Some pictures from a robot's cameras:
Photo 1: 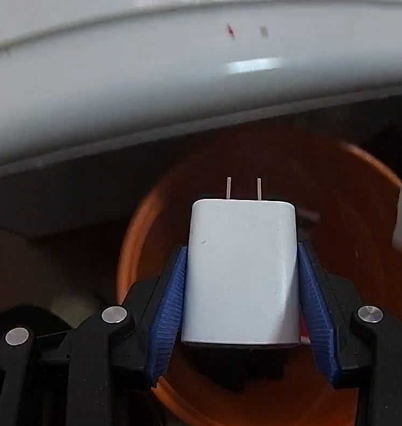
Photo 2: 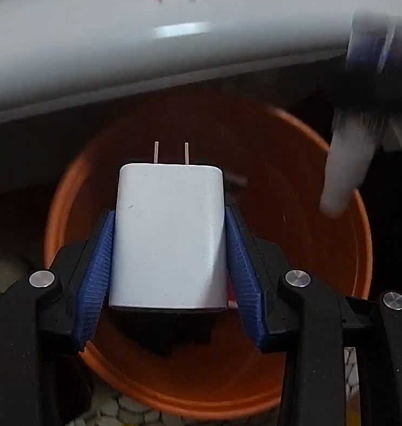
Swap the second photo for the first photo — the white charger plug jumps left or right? right
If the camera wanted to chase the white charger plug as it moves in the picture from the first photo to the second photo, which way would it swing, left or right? left
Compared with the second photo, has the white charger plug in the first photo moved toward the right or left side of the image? right
